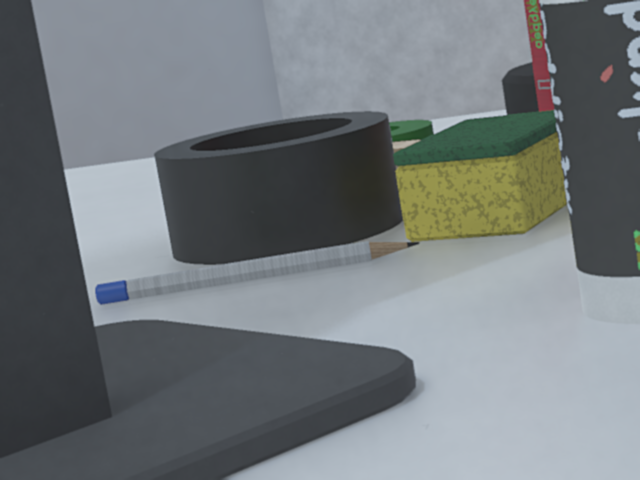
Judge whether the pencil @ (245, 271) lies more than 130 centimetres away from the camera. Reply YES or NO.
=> NO
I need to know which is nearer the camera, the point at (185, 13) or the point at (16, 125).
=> the point at (16, 125)
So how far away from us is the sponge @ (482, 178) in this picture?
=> 69.3 centimetres
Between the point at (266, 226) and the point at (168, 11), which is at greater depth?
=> the point at (168, 11)
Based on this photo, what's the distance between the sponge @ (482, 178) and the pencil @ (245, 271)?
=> 10.5 centimetres
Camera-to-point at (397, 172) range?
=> 71.0 centimetres
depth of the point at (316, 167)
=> 72.5 centimetres
